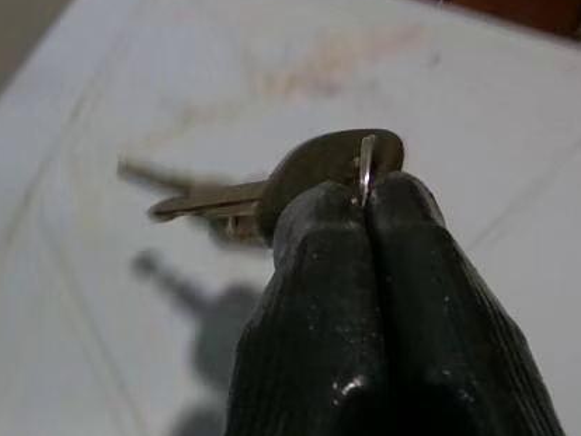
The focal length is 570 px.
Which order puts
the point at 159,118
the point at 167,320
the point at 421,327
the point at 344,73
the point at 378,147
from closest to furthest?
1. the point at 421,327
2. the point at 378,147
3. the point at 167,320
4. the point at 159,118
5. the point at 344,73

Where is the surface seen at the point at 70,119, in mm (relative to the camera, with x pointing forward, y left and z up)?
(206, 79, 36)

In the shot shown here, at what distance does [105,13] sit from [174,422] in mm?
182

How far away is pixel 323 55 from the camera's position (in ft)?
0.882

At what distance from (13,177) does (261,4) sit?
0.509 ft

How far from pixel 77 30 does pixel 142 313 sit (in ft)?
0.448

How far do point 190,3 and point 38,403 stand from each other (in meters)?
0.193

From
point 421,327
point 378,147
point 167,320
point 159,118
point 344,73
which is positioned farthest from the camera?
point 344,73

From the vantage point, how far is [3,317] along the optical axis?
158 millimetres

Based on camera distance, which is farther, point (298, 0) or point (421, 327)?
point (298, 0)

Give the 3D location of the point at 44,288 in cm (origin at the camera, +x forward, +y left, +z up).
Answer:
(16.6, 6.9, -1.9)

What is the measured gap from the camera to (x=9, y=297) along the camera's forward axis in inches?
6.37

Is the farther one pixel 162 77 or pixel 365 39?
pixel 365 39

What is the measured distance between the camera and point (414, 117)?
0.255 metres

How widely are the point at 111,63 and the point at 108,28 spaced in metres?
0.024

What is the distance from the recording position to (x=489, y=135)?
0.260m

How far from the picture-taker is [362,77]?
26.5cm

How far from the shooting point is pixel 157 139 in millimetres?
209

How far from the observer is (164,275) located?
0.176 m

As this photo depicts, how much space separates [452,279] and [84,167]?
0.157 metres

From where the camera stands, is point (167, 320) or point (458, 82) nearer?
point (167, 320)

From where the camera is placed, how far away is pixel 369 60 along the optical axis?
0.275 metres

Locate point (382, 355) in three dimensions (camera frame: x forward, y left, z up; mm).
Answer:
(60, -10, -14)
